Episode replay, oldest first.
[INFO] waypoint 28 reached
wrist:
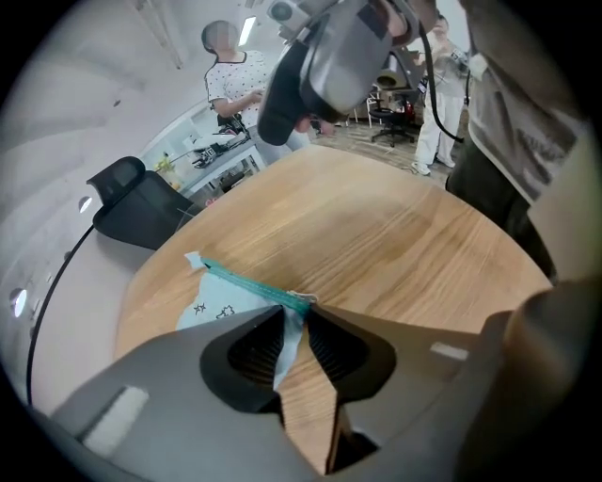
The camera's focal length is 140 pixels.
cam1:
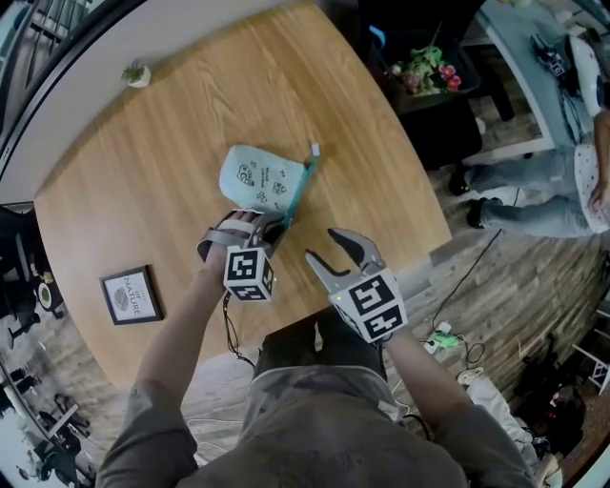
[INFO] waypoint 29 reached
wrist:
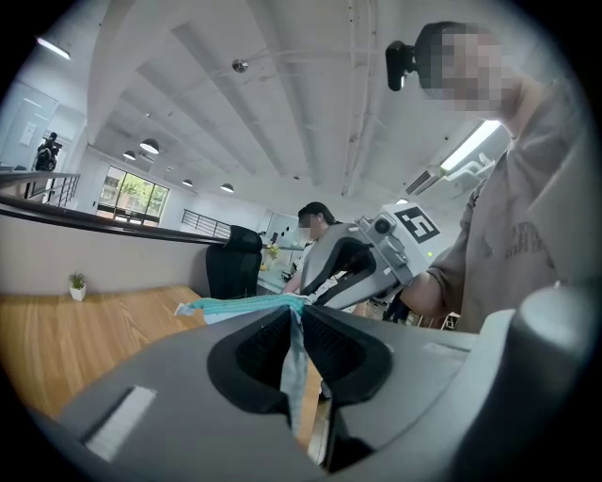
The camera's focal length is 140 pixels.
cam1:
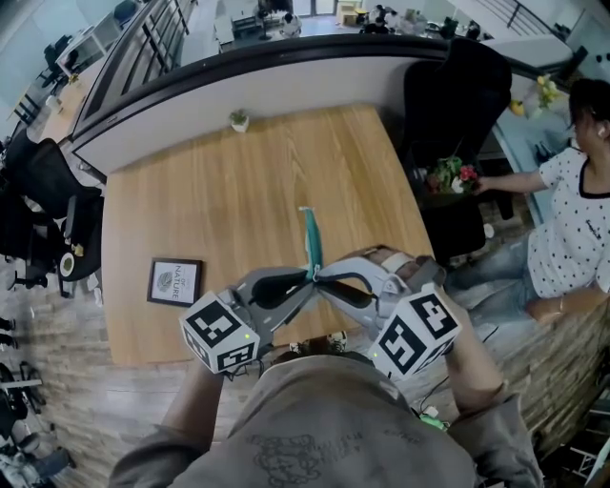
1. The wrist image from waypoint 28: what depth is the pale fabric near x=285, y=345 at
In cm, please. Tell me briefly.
Roughly 9.7 centimeters.
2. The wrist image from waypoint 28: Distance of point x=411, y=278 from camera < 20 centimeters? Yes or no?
yes
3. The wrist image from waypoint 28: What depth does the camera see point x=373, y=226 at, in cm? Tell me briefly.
Around 14.2 centimeters.
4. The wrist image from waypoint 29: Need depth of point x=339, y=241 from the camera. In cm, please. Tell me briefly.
Estimated at 15.1 centimeters.
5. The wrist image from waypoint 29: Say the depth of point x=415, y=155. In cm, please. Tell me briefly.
I'd say 207.3 centimeters.
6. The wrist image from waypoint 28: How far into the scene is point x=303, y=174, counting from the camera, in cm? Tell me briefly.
Roughly 25.9 centimeters.
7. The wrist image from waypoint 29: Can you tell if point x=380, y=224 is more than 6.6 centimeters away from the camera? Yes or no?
yes
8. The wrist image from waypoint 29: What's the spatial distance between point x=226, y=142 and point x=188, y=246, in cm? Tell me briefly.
About 465.7 centimeters apart.
